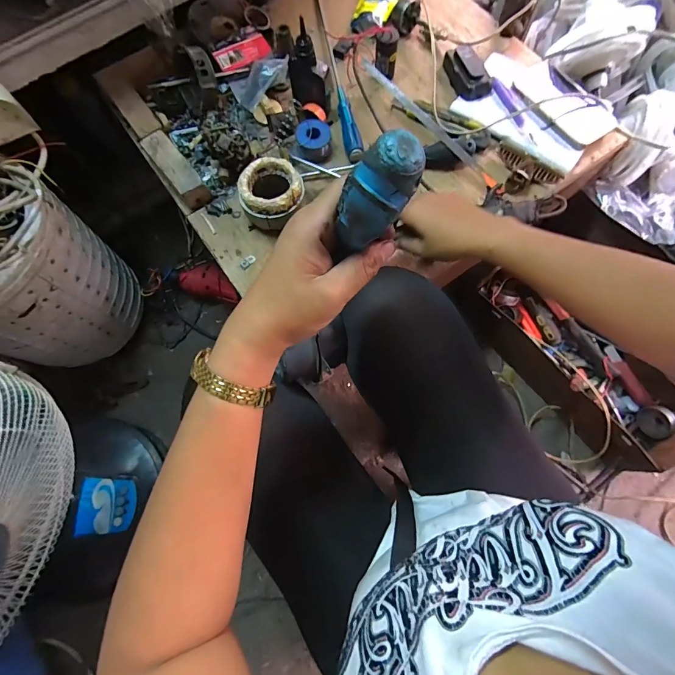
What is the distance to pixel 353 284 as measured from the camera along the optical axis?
0.22m

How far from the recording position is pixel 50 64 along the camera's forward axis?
21.54 inches

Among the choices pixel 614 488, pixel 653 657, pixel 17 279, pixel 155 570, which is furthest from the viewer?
pixel 614 488

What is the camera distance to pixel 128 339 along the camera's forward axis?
805mm

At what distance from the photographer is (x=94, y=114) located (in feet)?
2.59

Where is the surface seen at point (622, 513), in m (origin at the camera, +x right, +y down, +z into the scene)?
(0.590, 0.364, 0.748)

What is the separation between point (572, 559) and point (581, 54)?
71.7 centimetres

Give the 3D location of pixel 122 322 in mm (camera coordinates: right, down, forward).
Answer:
(-457, -32, 770)

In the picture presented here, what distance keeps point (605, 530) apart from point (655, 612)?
48 millimetres

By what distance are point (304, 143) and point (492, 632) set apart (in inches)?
23.19

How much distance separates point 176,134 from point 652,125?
75.8cm

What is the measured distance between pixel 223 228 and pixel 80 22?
37.5cm

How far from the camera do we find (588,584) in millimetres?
197

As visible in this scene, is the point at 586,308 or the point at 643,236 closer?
the point at 586,308

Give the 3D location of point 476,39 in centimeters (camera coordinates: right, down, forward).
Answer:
(24.3, -52.0, 63.1)

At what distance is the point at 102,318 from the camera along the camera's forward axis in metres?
0.70

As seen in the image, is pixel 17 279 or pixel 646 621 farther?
pixel 17 279

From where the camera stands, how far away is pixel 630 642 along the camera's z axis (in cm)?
16.8

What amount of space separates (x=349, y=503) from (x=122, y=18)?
785mm

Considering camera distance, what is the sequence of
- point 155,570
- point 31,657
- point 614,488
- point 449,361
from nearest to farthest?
point 155,570 → point 449,361 → point 31,657 → point 614,488

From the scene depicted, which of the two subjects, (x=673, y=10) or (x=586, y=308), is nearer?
(x=586, y=308)

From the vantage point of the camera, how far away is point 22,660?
0.58 metres

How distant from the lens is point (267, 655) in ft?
2.15
